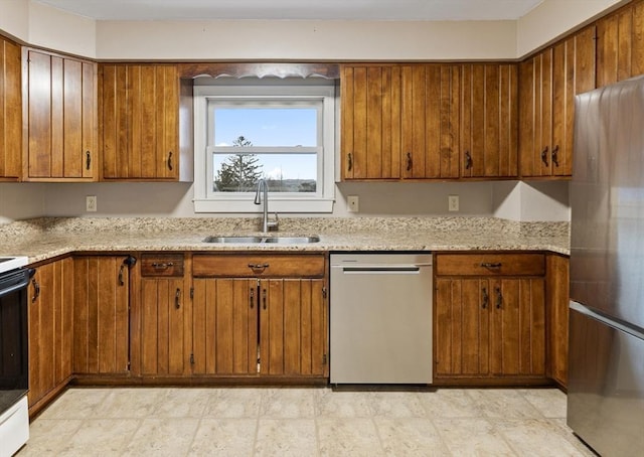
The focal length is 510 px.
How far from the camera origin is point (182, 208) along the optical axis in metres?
3.70

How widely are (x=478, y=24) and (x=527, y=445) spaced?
247 centimetres

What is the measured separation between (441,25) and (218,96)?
62.1 inches

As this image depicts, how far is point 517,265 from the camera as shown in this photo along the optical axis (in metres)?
3.02

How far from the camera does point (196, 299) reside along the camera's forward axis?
3.03m

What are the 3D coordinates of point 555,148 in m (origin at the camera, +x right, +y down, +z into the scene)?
(1.33, -0.45, 2.93)

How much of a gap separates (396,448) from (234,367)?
43.7 inches

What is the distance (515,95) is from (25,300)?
10.0 ft

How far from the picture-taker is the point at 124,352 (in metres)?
3.03

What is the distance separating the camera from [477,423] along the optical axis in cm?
262

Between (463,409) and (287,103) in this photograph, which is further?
(287,103)

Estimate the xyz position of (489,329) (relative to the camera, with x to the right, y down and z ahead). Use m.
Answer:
(0.99, 0.60, 3.03)

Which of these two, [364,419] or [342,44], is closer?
[364,419]

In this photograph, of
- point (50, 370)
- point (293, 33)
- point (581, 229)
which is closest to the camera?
point (581, 229)

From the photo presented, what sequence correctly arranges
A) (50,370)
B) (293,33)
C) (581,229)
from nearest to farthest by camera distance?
(581,229) → (50,370) → (293,33)

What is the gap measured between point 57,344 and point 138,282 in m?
0.53

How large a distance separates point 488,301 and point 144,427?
2002 millimetres

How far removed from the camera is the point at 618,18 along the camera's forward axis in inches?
94.0

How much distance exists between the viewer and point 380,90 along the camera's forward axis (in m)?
3.33

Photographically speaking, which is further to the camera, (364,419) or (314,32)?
(314,32)

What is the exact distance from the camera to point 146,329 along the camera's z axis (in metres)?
3.04

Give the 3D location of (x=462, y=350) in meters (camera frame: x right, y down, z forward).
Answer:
(0.83, 0.72, 3.03)

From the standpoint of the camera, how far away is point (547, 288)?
301 centimetres
